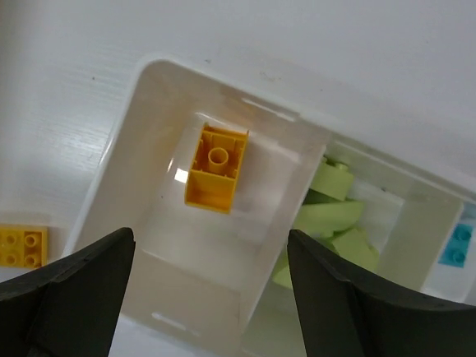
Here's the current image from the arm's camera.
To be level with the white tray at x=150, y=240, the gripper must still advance 5.9cm.
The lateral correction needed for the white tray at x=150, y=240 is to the left.
